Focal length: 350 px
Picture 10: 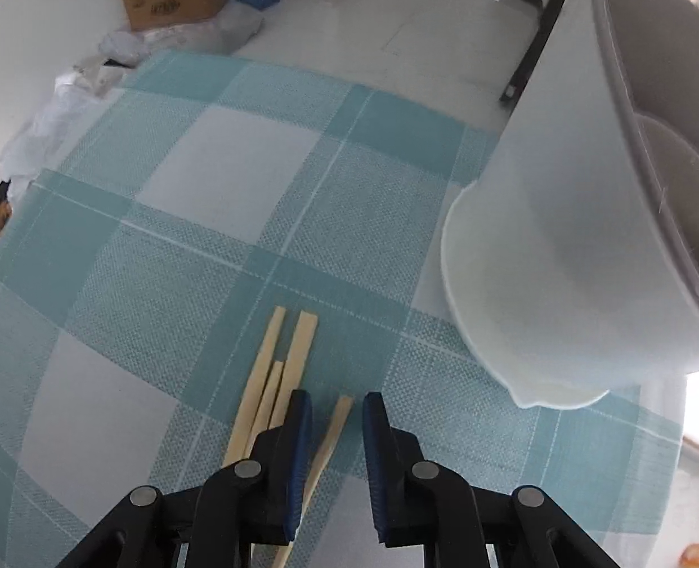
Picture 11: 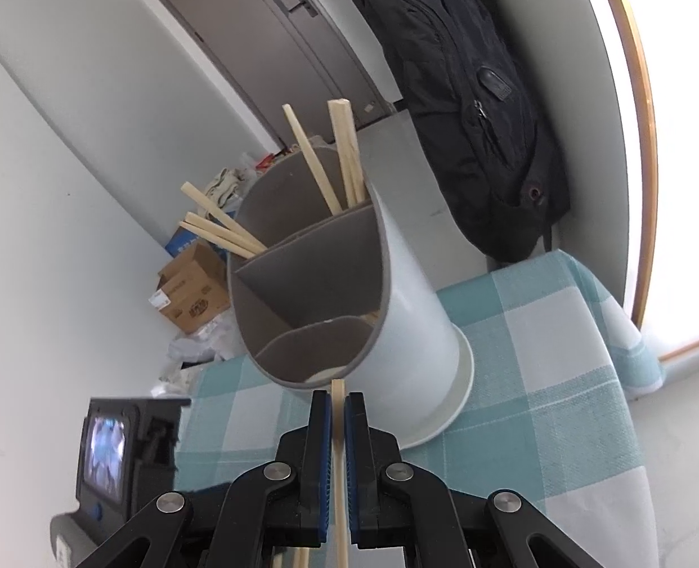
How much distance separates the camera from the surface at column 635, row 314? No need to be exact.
roughly 30 centimeters
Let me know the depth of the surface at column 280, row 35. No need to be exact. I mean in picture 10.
roughly 84 centimeters
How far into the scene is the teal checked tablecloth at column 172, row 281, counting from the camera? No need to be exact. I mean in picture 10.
roughly 12 centimeters
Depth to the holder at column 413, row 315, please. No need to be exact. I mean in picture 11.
roughly 17 centimeters
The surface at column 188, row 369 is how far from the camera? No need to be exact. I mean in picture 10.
roughly 11 centimeters
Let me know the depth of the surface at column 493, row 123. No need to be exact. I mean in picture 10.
roughly 78 centimeters
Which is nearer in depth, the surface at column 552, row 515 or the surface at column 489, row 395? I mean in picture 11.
the surface at column 552, row 515
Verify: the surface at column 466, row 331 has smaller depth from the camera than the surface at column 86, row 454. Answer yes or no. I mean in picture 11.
no
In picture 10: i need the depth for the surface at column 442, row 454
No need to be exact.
roughly 11 centimeters
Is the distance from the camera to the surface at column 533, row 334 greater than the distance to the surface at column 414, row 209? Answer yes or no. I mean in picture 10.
no
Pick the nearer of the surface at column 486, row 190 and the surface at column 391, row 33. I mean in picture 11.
the surface at column 391, row 33
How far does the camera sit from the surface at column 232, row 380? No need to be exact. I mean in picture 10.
roughly 11 centimeters
